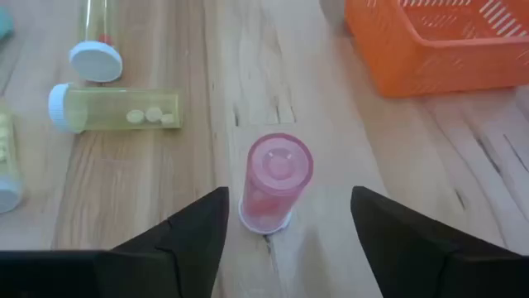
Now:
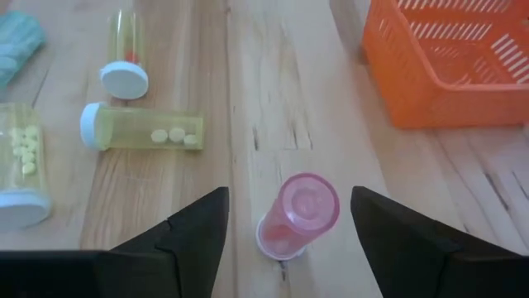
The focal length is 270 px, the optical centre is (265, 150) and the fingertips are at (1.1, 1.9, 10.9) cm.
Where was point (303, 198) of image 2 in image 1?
[276, 159]
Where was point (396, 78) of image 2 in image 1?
[379, 45]
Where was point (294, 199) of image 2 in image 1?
[266, 162]
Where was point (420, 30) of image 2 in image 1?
out of view
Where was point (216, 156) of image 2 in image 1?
[196, 135]
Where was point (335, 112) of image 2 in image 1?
[319, 86]
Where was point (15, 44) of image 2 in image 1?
out of view
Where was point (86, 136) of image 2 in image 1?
[56, 119]
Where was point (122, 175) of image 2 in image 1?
[99, 157]
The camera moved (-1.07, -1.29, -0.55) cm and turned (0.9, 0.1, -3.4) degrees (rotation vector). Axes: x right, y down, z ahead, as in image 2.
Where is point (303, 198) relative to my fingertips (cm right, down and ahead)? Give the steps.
In image 1: (276, 159)
Lens distortion: small
Corrected for the turn = (276, 159) rotated by (-0.9, -0.1, 3.4) degrees = (275, 164)
Shift in y = 164 - 198 = -34 px
Pixels from centre = 164 - 150 = 14 px
Depth = (focal length * move down - pixels from centre * move ahead) / shift = (270 * (-1.29) - 14 * (-0.55)) / (-34) = (-348.3 - (-7.7)) / (-34) = -340.6 / (-34) = 10.0 cm
Right of the camera = (x - centre x) * depth / focal length = (303 - 265) * 10.0 / 270 = 1.4 cm
Down from the camera = (y - centre y) * depth / focal length = (198 - 150) * 10.0 / 270 = 1.8 cm
Offset = (right, down, depth) - fingertips = (1.4, 1.8, 10.0) - (1.1, 1.9, 10.9) = (0.3, -0.1, -0.9) cm
Would closing now pinch that exact spot? yes
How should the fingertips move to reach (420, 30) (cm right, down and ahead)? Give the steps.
In image 1: out of view, so can't triangulate
Depth ≈ 22.9 cm
Right of the camera ≈ 13.4 cm
Down from the camera ≈ -10.3 cm
Offset = (right, down, depth) - fingertips = (13.4, -10.3, 22.9) - (1.1, 1.9, 10.9) = (12.3, -12.2, 12.0) cm
Would closing now pinch that exact spot? no
